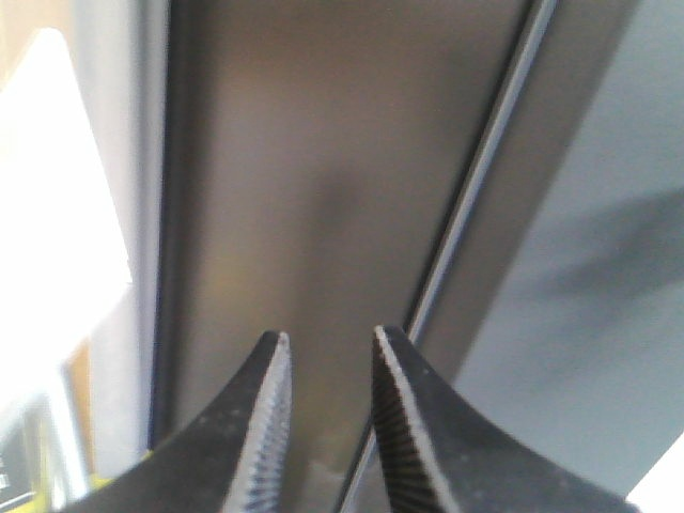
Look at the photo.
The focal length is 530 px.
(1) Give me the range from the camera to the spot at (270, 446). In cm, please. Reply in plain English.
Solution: From the lens, the spot at (270, 446) is about 9.0 centimetres away.
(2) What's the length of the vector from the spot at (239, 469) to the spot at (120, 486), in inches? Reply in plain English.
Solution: From the spot at (239, 469) to the spot at (120, 486) it is 0.6 inches.
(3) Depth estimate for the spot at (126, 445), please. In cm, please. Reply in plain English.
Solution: From the viewpoint of this photo, the spot at (126, 445) is 135.3 centimetres away.
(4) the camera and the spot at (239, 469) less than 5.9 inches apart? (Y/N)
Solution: Y
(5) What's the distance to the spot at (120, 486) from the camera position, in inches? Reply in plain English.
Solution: The range from the camera to the spot at (120, 486) is 2.5 inches.
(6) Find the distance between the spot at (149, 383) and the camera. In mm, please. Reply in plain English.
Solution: From the lens, the spot at (149, 383) is about 1241 millimetres away.
